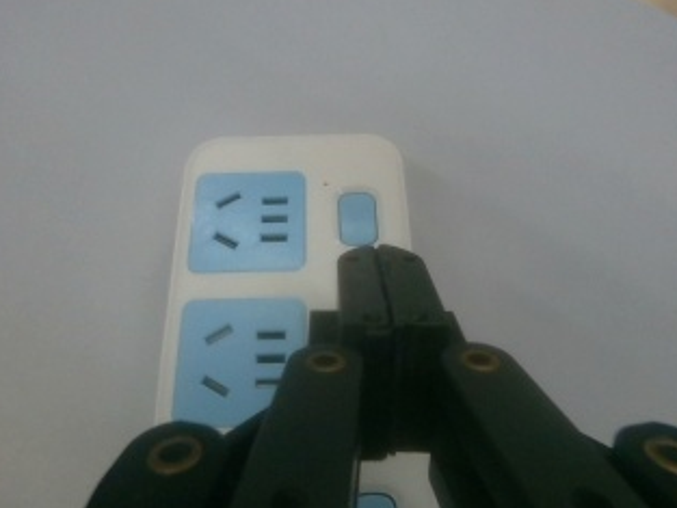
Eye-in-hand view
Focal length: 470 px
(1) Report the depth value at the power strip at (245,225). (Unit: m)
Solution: Its depth is about 0.142 m.
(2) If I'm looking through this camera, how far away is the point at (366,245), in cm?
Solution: Maybe 14.0 cm.
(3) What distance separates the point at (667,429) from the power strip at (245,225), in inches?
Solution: Just about 4.4 in.
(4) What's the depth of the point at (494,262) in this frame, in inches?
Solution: Around 6.7 in.
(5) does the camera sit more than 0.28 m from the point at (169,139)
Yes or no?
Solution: No.
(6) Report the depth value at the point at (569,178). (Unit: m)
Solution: Approximately 0.186 m.
